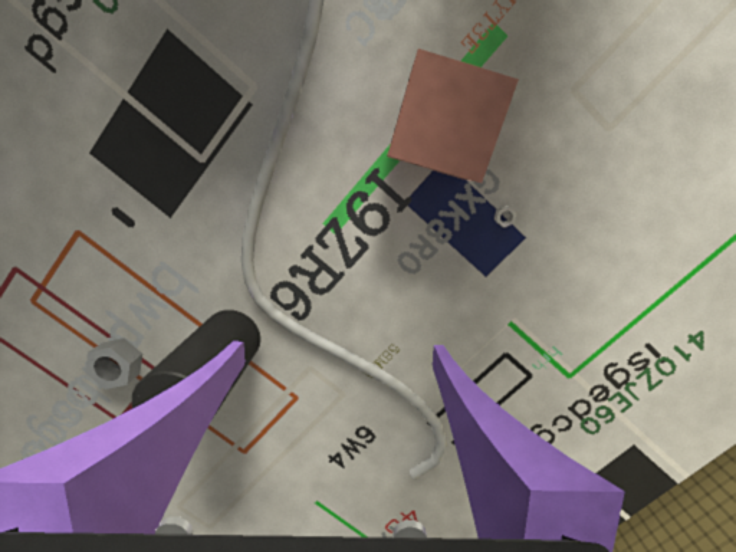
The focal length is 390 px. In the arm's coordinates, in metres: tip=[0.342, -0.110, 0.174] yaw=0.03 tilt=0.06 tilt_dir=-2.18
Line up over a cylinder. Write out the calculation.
Cylinder: pixel (200, 354)
Where the gripper would land: (353, 287)
Error right in the image ≈ -0.069 m
Error up in the image ≈ -0.017 m
Image right, in the arm's axes = (cos(yaw), sin(yaw)) = (cos(0.03), sin(0.03)) = (1.000, 0.030)
Image up, in the arm's axes = (-sin(yaw), cos(yaw)) = (-0.030, 1.000)
Move = error right · image right + error up · image up = -0.069 · (1.000, 0.030) + (-0.017) · (-0.030, 1.000) = (-0.068, -0.019) m
New position = tip + move = (0.342, -0.110) + (-0.068, -0.019) = (0.274, -0.129) m
Distance to move = √((-0.068)² + (-0.019)²) = 0.071 m
Lined up already (within 0.02 m)? 0.071 ≥ 0.02, so no
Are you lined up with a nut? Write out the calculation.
Nut: pixel (511, 219)
Where the gripper would land: (353, 287)
Error right in the image ≈ 0.085 m
Error up in the image ≈ 0.042 m
Image right, in the arm's axes = (cos(yaw), sin(yaw)) = (cos(0.03), sin(0.03)) = (1.000, 0.030)
Image up, in the arm's axes = (-sin(yaw), cos(yaw)) = (-0.030, 1.000)
Move = error right · image right + error up · image up = 0.085 · (1.000, 0.030) + 0.042 · (-0.030, 1.000) = (0.084, 0.045) m
New position = tip + move = (0.342, -0.110) + (0.084, 0.045) = (0.426, -0.065) m
Distance to move = √(0.084² + 0.045²) = 0.095 m
Lined up (within 0.02 m)? 0.095 ≥ 0.02, so no
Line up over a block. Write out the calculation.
Block: pixel (450, 115)
Where the gripper would land: (353, 287)
Error right in the image ≈ 0.043 m
Error up in the image ≈ 0.091 m
Image right, in the arm's axes = (cos(yaw), sin(yaw)) = (cos(0.03), sin(0.03)) = (1.000, 0.030)
Image up, in the arm's axes = (-sin(yaw), cos(yaw)) = (-0.030, 1.000)
Move = error right · image right + error up · image up = 0.043 · (1.000, 0.030) + 0.091 · (-0.030, 1.000) = (0.040, 0.092) m
New position = tip + move = (0.342, -0.110) + (0.040, 0.092) = (0.382, -0.018) m
Distance to move = √(0.040² + 0.092²) = 0.100 m
Lined up already (within 0.02 m)? 0.100 ≥ 0.02, so no
